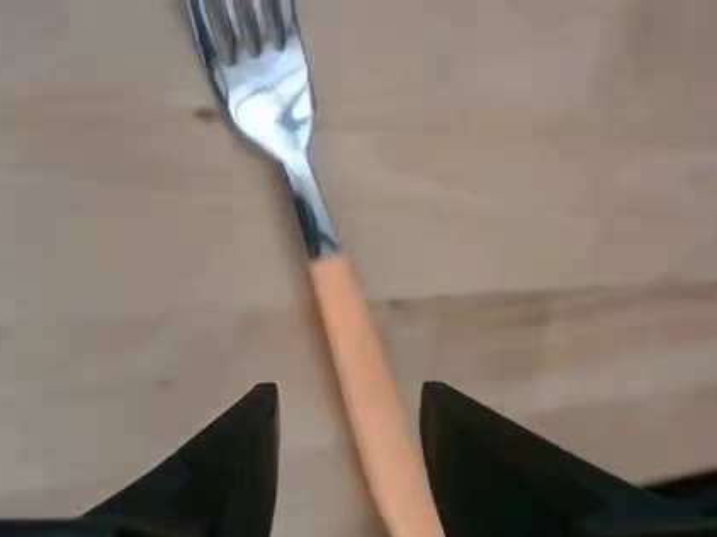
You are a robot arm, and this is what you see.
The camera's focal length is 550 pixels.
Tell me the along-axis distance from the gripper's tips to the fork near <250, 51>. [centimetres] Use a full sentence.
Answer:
The forward offset of the fork near <250, 51> from the gripper's fingertips along the approach axis is 4.8 cm.
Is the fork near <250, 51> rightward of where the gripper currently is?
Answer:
no
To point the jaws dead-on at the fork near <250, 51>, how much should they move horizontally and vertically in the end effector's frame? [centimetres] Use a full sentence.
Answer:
Aligning the claw with the fork near <250, 51> in gripper coordinates takes 2.0 cm to the left and 6.9 cm up.
